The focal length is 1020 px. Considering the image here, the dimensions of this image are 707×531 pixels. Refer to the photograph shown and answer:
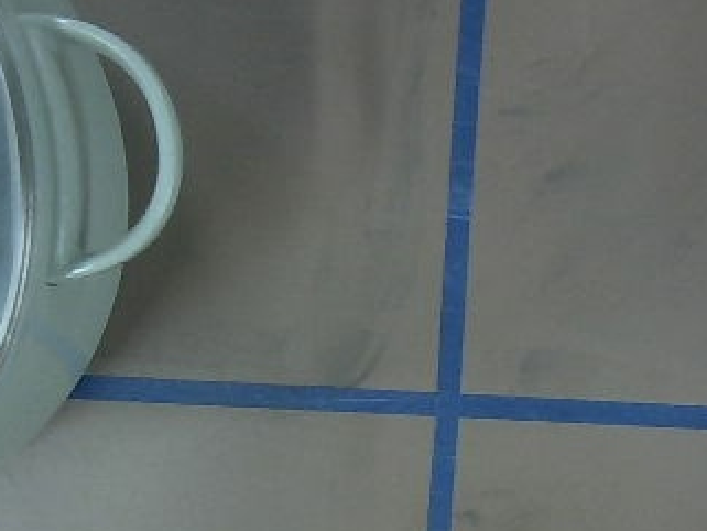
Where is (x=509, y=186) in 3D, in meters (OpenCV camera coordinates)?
(0.063, -0.032, 0.407)

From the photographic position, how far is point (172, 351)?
0.409 metres

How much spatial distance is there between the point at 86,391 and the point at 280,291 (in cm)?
8.6

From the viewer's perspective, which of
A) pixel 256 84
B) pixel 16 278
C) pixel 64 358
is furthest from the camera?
pixel 256 84

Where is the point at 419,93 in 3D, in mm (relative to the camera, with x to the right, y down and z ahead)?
(26, -67, 405)

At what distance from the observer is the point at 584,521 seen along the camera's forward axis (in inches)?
16.31

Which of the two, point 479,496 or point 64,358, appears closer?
point 64,358

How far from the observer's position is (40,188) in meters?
0.276

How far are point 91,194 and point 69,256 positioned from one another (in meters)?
0.024

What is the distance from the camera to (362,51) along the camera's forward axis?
1.326ft

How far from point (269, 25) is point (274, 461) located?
172mm

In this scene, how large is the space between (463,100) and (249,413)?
0.151m

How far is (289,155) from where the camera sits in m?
0.406

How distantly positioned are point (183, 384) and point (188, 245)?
55 mm

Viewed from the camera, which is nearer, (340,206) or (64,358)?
(64,358)

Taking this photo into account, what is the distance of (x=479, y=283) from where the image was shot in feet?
1.342

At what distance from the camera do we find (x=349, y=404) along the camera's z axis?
411 millimetres

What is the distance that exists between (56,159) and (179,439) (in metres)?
0.161

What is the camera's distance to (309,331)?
409 mm

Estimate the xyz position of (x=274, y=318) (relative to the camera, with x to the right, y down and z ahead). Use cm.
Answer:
(-3.1, 2.1, 40.9)

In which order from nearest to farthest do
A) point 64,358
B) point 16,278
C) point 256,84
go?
point 16,278 < point 64,358 < point 256,84

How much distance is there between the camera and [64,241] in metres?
0.288

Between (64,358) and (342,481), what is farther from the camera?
(342,481)
